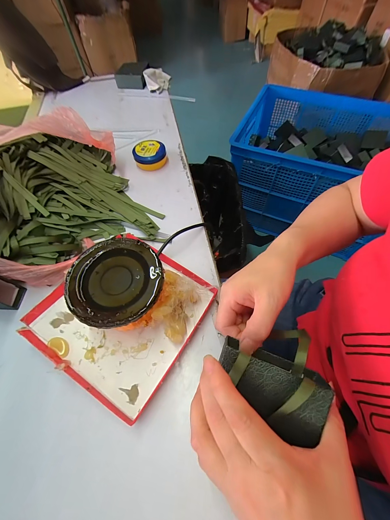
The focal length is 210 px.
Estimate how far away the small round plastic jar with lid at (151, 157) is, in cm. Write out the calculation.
Edge pixels: (132, 155), (166, 155)
Physical size ~ 7.8 cm
Apparent size = 166 - 132 = 34 px
Depth = focal length * physical size / apparent size = 210 * 7.8 / 34 = 48.2 cm
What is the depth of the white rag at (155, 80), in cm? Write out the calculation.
Edge pixels: (144, 78), (171, 78)
Physical size ~ 8.4 cm
Apparent size = 171 - 144 = 27 px
Depth = focal length * physical size / apparent size = 210 * 8.4 / 27 = 65.3 cm
